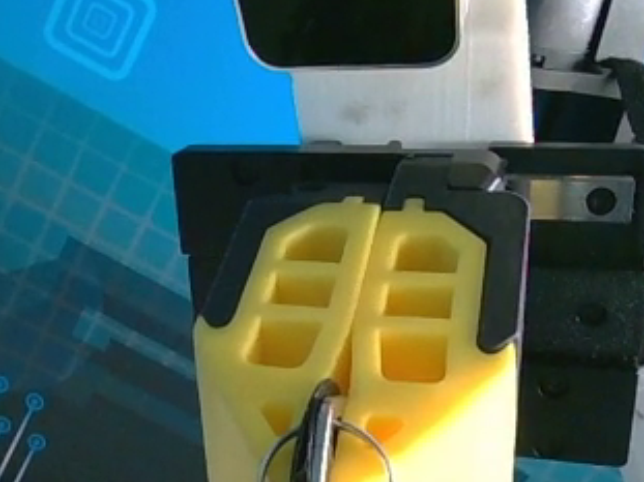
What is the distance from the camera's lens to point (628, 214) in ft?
0.56

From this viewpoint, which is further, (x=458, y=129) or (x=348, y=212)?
(x=458, y=129)

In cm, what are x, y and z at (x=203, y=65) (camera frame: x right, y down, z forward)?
(-9.6, -14.2, 66.6)

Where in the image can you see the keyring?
(328, 480)

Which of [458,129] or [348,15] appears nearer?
[348,15]

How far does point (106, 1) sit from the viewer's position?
2.146 ft

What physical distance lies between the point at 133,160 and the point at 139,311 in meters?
0.14

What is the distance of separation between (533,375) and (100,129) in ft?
1.87

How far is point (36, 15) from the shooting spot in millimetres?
658

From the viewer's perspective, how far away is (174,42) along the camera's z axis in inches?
26.08

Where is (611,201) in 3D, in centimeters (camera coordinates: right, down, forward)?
(6.0, -0.8, 16.9)

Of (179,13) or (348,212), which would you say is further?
(179,13)

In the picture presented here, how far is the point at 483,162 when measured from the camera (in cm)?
15.7

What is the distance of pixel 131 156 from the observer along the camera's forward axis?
2.257 ft

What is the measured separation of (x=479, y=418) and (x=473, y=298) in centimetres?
2.1

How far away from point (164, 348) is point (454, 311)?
0.64 metres

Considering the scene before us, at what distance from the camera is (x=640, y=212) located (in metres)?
0.17

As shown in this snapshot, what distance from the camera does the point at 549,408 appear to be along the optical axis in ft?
0.57
